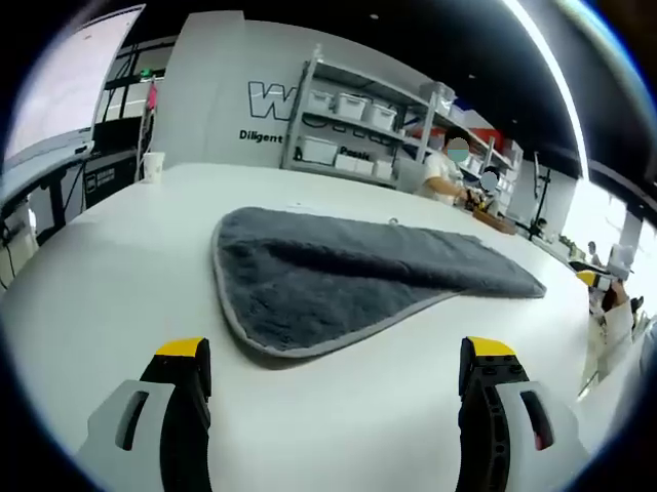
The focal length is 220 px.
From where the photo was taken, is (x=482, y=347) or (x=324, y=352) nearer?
(x=482, y=347)

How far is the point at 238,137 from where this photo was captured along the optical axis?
7.122 feet

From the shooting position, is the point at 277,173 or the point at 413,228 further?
the point at 277,173

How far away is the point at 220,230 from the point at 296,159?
7.244ft

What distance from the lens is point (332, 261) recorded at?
24.1 centimetres

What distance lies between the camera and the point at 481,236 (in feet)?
2.304

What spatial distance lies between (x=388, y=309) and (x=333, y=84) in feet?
9.398

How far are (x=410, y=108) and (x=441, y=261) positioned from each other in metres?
3.051

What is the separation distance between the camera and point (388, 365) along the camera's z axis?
0.146m

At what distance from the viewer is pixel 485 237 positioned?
70.9cm

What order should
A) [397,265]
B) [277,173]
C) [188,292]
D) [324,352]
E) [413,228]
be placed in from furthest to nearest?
1. [277,173]
2. [413,228]
3. [397,265]
4. [188,292]
5. [324,352]

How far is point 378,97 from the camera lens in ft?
7.959

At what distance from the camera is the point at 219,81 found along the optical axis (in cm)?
170.8

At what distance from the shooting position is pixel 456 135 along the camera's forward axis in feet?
4.523

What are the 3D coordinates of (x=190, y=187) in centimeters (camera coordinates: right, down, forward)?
(-36.8, -15.3, 46.0)

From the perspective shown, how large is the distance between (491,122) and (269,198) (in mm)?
5105

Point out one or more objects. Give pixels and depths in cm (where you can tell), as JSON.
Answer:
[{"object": "grey towel", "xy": [349, 282], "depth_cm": 23.1}, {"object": "white tabletop", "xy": [92, 277]}]

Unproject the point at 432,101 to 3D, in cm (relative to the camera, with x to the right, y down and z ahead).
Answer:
(121.6, -176.0, 202.0)
